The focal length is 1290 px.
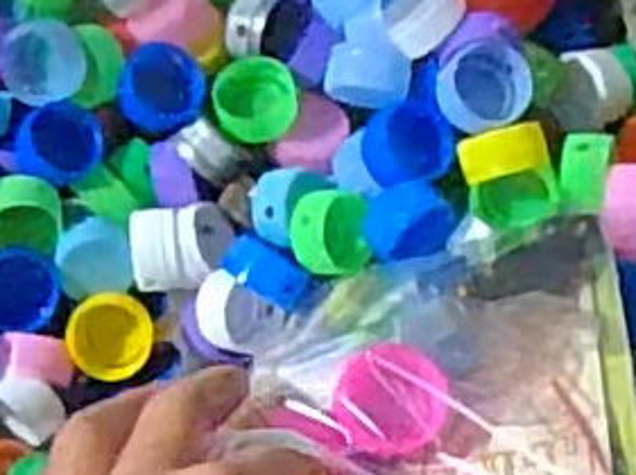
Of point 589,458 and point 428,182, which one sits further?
point 428,182

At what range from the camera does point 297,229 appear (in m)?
0.480

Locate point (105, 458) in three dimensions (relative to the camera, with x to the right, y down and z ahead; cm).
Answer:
(-5.6, 5.9, 33.9)

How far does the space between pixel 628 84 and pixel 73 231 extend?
0.225m

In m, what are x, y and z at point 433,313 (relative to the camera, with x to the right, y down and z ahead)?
(0.038, 0.025, 0.428)

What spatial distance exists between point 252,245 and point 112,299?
0.059 metres

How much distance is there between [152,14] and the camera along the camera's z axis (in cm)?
51.2

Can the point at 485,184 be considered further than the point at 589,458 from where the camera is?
Yes

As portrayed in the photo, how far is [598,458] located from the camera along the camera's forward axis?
368 mm

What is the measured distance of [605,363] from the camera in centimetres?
40.9

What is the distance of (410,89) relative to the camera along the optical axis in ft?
1.637

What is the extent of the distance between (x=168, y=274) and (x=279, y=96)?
0.275ft

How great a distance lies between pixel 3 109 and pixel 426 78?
0.165 meters

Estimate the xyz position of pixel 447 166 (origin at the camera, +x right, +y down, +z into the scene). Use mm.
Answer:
(49, -27, 499)

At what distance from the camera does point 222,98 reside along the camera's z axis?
50.9 centimetres

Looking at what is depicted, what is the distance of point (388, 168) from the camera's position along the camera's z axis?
1.602ft

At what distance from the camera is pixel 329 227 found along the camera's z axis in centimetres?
48.1

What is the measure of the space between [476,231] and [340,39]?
0.093m

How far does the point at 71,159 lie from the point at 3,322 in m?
0.069

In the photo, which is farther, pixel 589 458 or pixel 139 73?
pixel 139 73

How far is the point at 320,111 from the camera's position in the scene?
0.516 m
